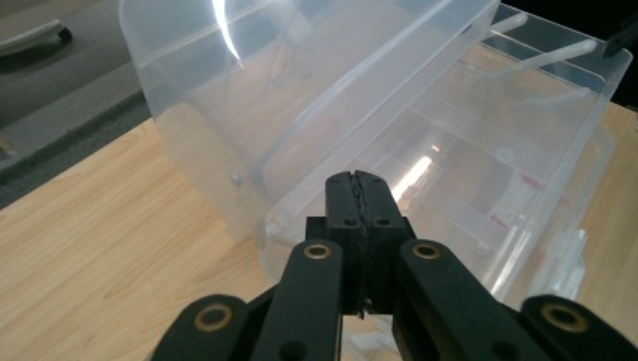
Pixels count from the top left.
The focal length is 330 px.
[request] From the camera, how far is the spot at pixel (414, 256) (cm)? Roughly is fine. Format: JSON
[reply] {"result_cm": 7}
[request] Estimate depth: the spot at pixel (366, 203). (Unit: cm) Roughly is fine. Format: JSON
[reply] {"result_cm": 9}
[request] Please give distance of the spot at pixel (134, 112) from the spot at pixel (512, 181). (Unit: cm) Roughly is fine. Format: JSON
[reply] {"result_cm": 131}
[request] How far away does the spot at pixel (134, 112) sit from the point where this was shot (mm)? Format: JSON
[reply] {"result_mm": 1256}
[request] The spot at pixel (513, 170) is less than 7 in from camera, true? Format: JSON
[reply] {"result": false}
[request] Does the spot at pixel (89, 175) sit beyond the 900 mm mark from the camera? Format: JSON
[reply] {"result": false}
